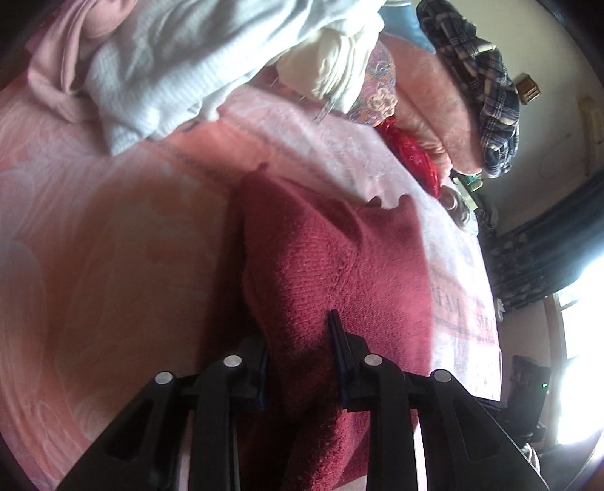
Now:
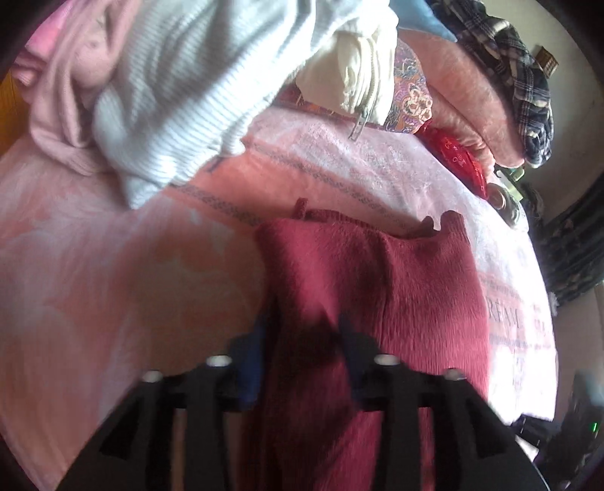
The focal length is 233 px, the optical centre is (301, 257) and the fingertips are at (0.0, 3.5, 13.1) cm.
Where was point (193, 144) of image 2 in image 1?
[179, 102]
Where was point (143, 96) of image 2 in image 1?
[142, 54]
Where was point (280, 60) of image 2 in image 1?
[269, 43]
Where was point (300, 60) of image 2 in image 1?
[286, 46]
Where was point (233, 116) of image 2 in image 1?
[219, 83]
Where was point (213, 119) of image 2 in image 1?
[202, 83]
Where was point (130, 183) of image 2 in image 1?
[114, 130]
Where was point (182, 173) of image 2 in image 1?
[161, 129]
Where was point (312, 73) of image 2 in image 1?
[292, 59]
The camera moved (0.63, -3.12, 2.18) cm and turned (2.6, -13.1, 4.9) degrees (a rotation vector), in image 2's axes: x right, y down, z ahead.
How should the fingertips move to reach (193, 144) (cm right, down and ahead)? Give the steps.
Match in image 1: (179, 102)
Lens distortion: too large to triangulate
Estimated depth ~ 16.0 cm
Right of the camera ~ -8.9 cm
Down from the camera ~ -9.2 cm
Offset = (right, down, depth) - fingertips = (-8.9, -9.2, 16.0) - (0.0, 3.5, 13.1) = (-8.9, -12.7, 2.9) cm
Would closing now pinch that exact spot? no
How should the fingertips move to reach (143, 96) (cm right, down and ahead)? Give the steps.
Match in image 1: (142, 54)
Lens distortion: too large to triangulate
Estimated depth ~ 13.8 cm
Right of the camera ~ -14.7 cm
Down from the camera ~ -15.0 cm
Offset = (right, down, depth) - fingertips = (-14.7, -15.0, 13.8) - (0.0, 3.5, 13.1) = (-14.7, -18.5, 0.7) cm
Would closing now pinch that exact spot? no
